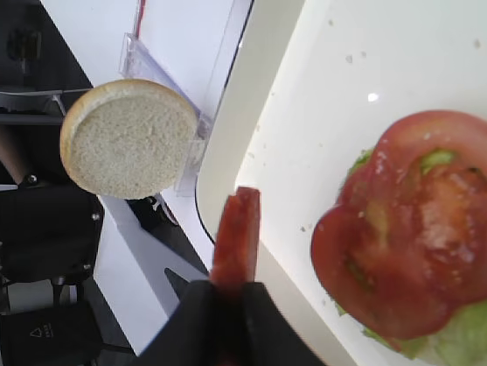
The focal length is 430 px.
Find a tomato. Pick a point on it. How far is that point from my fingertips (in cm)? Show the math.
Where the fingertips would meet: at (228, 315), depth ≈ 11.9 cm
Tomato: at (407, 249), depth ≈ 14.9 cm
Ahead = object depth − fingertip depth = 14.9 − 11.9 = 3.0 cm
Right of the fingertips ≈ 6.2 cm
Down from the fingertips ≈ -1.5 cm
Straight-line distance = √(ahead² + right² + down²) = √(3.0² + 6.2² + (-1.5)²) = 7.0 cm
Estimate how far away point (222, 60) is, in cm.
23.0
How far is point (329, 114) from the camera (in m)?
0.20
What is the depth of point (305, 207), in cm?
22.3
